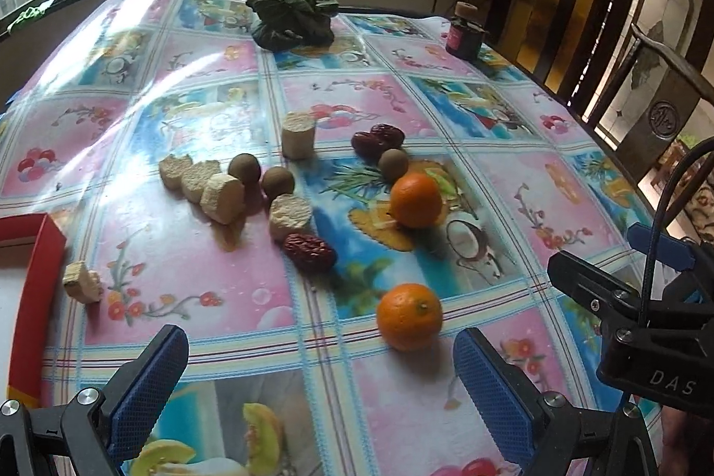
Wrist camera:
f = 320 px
<question>I want the one farther from the camera, the upright pale cylinder or the shallow box. Tell me briefly.</question>
<answer>The upright pale cylinder.</answer>
<question>Which of these two is further from the camera: the table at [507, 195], the small pale chunk? Tell me briefly.</question>
<answer>I think the table.</answer>
<question>the upright pale cylinder how wide
(Unit: m) Tell me briefly.</question>
<answer>0.024 metres or so.</answer>
<question>From where this photo was taken, how far away is the dried red date? (Unit: m) Tell me briefly.</question>
<answer>0.171 metres, roughly.</answer>
